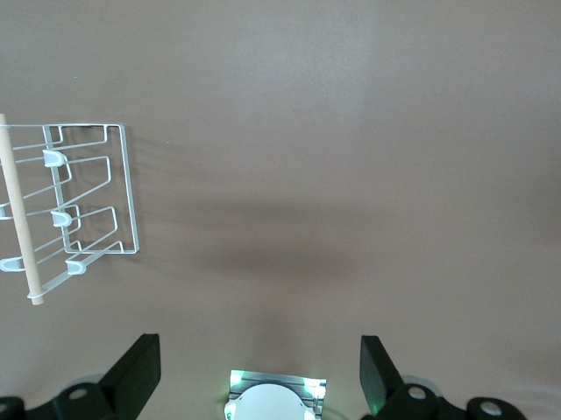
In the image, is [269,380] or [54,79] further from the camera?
[269,380]

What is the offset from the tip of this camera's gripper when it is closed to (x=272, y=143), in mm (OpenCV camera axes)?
(-8, -179, 394)

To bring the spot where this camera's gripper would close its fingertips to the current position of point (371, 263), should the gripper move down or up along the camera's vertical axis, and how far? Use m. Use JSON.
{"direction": "down", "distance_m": 0.028}

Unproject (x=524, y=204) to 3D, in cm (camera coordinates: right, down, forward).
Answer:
(40.9, -1.6, 57.0)

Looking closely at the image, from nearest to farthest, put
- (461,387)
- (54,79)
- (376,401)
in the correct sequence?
(376,401), (54,79), (461,387)

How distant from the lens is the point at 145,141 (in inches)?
22.24

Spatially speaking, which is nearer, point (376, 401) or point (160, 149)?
point (376, 401)

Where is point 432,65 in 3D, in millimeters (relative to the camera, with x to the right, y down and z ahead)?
(228, -228, 516)

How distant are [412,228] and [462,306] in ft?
0.613

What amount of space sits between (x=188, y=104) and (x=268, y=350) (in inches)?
18.94

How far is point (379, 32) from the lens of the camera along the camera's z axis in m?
0.506

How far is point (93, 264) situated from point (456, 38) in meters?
0.724

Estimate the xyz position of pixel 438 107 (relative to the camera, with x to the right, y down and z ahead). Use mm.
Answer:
(245, -169, 533)

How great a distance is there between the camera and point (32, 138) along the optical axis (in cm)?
56.7

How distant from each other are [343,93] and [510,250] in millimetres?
404

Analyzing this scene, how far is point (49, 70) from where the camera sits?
53.9 cm

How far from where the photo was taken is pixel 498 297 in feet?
2.035

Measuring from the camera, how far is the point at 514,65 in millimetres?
511

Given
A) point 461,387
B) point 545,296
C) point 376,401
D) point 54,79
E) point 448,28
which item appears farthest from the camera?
point 461,387

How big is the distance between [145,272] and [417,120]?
0.548 metres

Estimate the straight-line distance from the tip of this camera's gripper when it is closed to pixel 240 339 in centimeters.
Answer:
54.2

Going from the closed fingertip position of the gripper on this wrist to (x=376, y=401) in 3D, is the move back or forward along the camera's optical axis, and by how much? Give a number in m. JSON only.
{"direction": "back", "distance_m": 0.042}

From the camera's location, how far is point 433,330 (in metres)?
0.645

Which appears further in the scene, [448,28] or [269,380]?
[269,380]

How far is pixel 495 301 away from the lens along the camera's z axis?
0.623 m

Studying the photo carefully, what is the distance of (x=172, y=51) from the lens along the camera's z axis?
1.720 feet

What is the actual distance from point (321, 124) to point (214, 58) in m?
0.196
